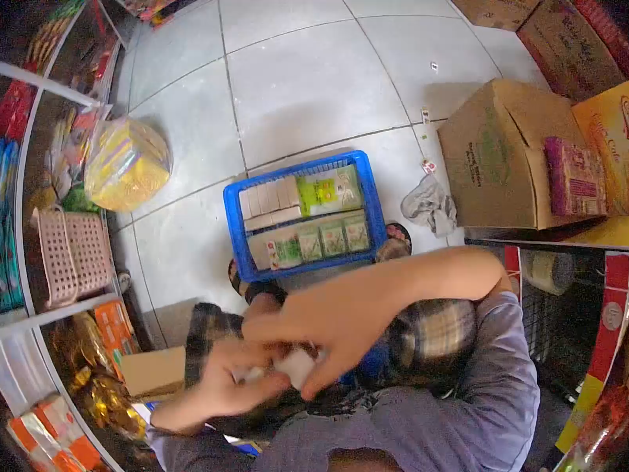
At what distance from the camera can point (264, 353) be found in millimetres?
154

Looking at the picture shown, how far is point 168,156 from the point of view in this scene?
66.7cm

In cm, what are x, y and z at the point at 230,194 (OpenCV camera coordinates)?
(-21.7, -10.9, 59.1)

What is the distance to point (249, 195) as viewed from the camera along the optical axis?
2.002 ft

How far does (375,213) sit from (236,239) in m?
0.355

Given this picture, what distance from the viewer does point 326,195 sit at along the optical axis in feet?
1.955

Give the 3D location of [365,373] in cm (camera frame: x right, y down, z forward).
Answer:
(5.3, 14.2, 21.6)

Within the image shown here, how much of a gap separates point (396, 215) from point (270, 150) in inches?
15.84

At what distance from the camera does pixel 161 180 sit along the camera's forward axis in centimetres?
66.2

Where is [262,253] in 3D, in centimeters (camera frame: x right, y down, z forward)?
(-13.7, 4.6, 62.2)

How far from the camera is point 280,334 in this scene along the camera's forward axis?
14.6 cm

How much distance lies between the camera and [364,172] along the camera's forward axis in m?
0.546

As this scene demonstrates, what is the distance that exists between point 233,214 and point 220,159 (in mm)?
212

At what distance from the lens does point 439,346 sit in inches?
7.65

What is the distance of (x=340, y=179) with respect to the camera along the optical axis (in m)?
0.588
